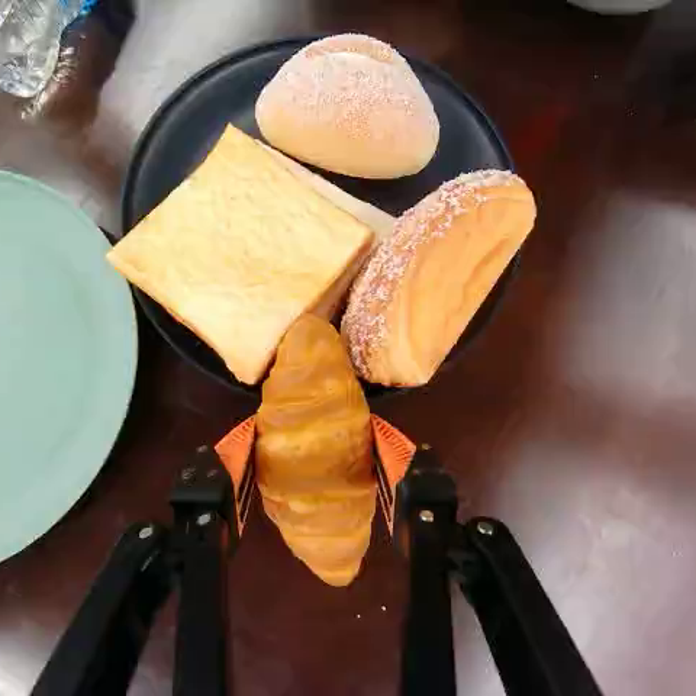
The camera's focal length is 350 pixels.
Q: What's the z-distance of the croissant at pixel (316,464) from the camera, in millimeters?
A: 152mm
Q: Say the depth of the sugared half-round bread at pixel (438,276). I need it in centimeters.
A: 17cm
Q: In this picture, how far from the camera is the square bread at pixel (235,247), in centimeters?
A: 20cm
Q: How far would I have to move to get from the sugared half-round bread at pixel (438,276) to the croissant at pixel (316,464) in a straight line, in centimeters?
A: 11cm
